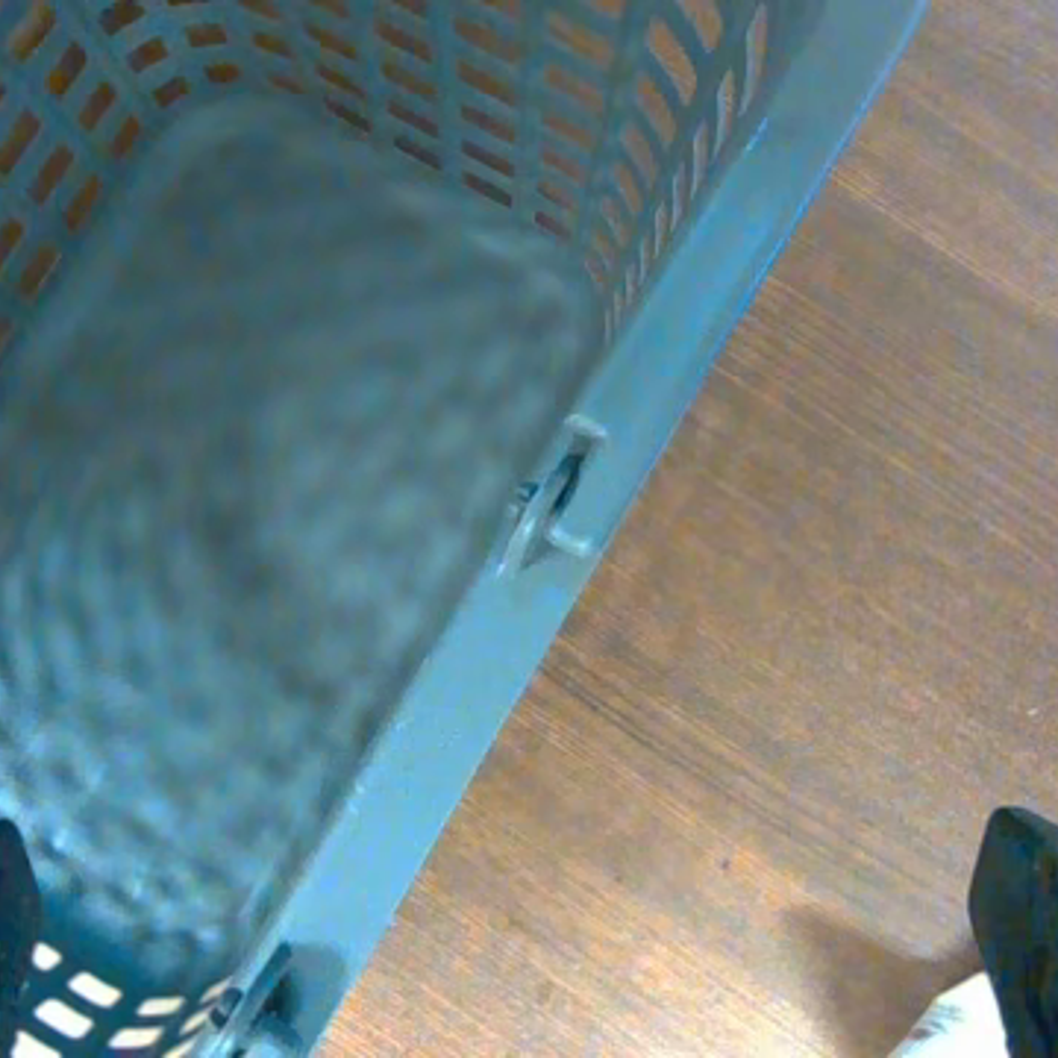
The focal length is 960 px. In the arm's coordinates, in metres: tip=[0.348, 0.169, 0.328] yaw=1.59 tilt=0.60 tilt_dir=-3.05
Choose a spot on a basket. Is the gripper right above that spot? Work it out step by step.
Basket: pixel (145, 327)
Spot straight below the gripper: (544, 714)
Offset right in the image ≈ -0.179 m
Offset up in the image ≈ 0.168 m
Image right, in the arm's axes = (cos(yaw), sin(yaw)) = (cos(1.59), sin(1.59)) = (-0.019, 1.000)
Image up, in the arm's axes = (-sin(yaw), cos(yaw)) = (-1.000, -0.019)
Move = offset right × image right + offset up × image up = -0.179 × (-0.019, 1.000) + 0.168 × (-1.000, -0.019) = (-0.165, -0.182) m
Target = tip + move = (0.348, 0.169) + (-0.165, -0.182) = (0.183, -0.013) m
Length of the move = √((-0.165)² + (-0.182)²) = 0.246 m
Lined up (within 0.02 m)? 0.246 ≥ 0.02, so no
